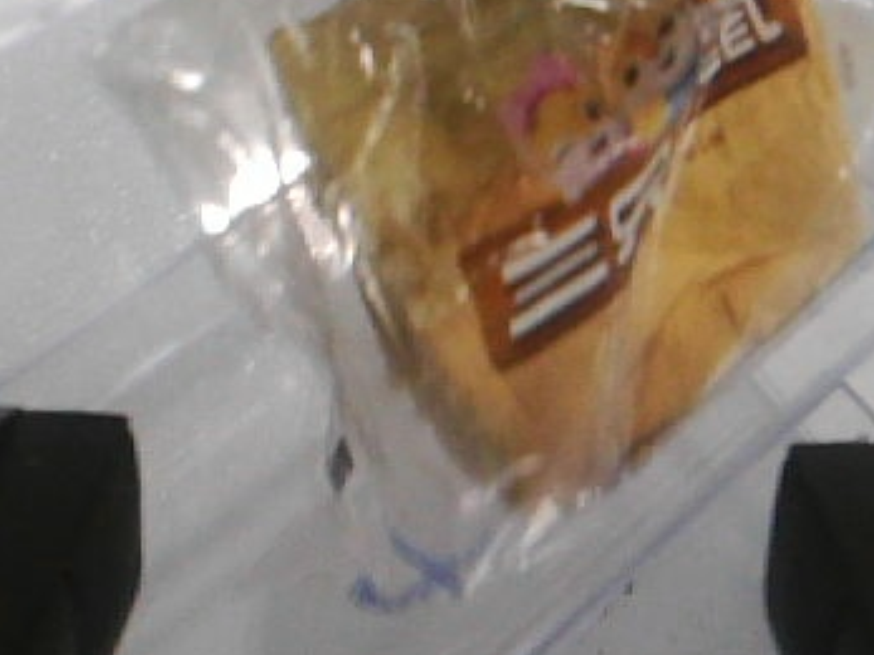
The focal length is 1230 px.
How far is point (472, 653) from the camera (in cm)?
29.1
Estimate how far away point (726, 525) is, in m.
0.31
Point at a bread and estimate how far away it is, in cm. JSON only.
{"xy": [585, 152], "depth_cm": 15.2}
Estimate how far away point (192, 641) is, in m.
0.29
